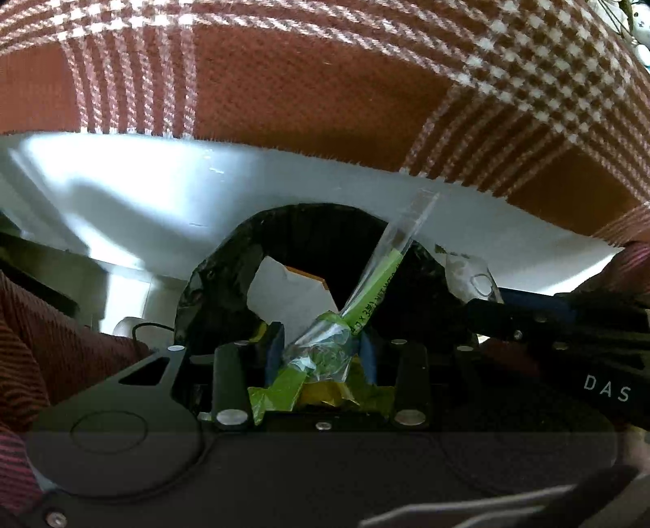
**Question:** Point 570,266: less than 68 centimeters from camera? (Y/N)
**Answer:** Y

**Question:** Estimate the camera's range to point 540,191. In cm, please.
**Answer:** About 16.7 centimeters

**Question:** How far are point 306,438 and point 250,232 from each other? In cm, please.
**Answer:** About 23.2 centimeters

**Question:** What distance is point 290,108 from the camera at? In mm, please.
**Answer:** About 140 millimeters

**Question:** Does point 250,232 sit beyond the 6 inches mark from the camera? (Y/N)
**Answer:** Y

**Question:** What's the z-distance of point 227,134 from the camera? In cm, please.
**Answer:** About 15.5 centimeters

